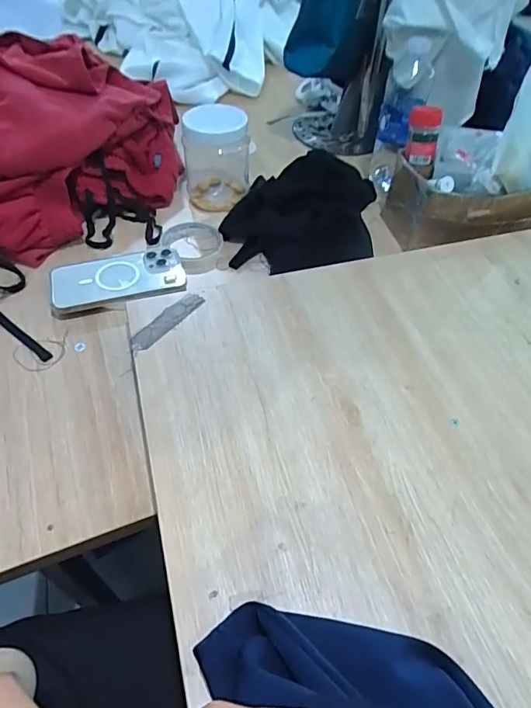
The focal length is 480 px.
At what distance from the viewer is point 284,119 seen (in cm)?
94.5

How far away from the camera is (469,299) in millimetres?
556

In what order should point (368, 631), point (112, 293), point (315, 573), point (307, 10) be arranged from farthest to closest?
point (307, 10) → point (112, 293) → point (315, 573) → point (368, 631)

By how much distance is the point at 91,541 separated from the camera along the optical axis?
1.403 ft

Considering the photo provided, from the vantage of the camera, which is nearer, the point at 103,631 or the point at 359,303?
the point at 103,631

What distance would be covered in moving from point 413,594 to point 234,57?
3.426 ft

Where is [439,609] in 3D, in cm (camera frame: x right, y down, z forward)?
(12.8, 18.8, 35.7)

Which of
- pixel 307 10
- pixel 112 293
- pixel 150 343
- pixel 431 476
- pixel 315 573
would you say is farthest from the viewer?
pixel 307 10

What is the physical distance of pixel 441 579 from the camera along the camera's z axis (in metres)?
0.37

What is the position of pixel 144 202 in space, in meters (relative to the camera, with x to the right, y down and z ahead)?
(-0.182, -0.227, 0.725)

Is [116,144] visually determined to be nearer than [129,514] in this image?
No

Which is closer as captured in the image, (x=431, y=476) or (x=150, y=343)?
(x=431, y=476)

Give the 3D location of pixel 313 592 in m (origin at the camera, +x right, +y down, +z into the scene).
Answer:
(0.036, 0.180, 0.366)

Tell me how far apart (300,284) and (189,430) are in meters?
0.23

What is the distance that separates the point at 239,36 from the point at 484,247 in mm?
737

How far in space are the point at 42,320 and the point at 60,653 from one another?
355 mm

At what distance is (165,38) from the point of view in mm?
1059

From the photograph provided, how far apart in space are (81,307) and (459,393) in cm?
43.9

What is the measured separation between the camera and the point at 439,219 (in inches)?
25.05

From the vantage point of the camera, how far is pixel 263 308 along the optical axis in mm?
536

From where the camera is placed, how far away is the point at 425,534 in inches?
15.50

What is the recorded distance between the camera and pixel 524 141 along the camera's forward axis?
0.56 meters

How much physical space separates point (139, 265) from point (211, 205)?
183mm
